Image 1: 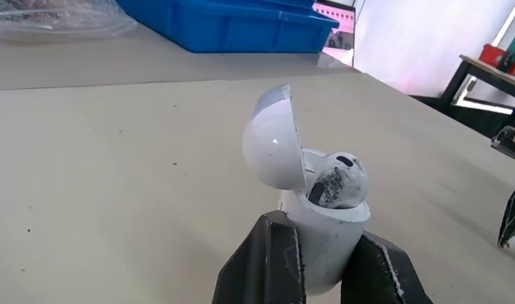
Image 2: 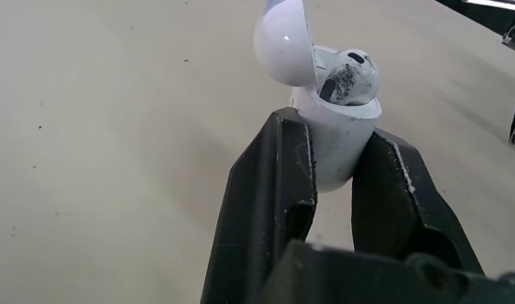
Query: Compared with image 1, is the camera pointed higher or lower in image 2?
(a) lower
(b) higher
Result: (a)
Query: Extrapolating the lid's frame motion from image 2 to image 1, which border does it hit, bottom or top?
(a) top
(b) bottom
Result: (b)
